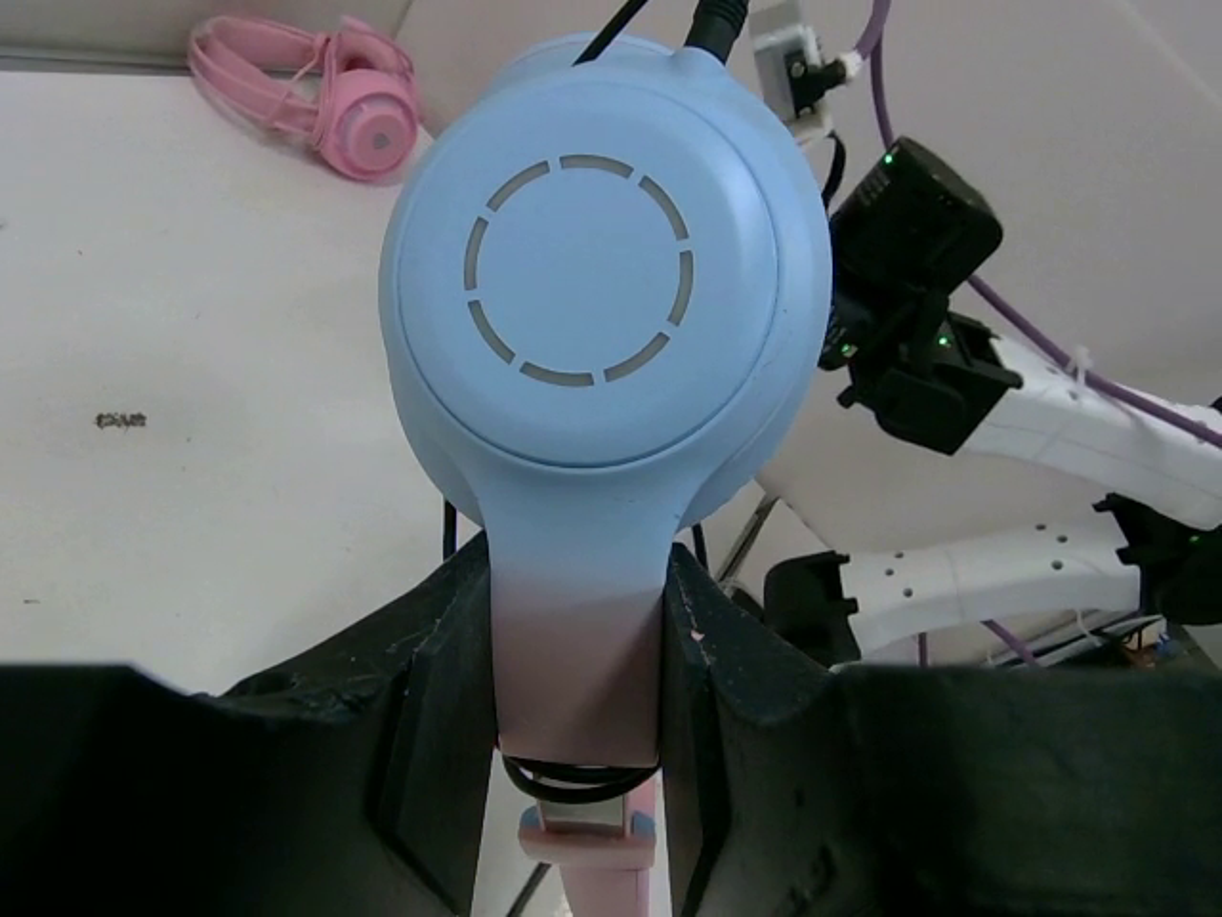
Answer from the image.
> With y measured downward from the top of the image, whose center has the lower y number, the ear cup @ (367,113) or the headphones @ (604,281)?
the ear cup
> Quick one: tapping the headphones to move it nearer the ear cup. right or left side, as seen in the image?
right
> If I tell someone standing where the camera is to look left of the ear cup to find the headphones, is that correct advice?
no
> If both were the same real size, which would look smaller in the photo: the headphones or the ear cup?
the ear cup
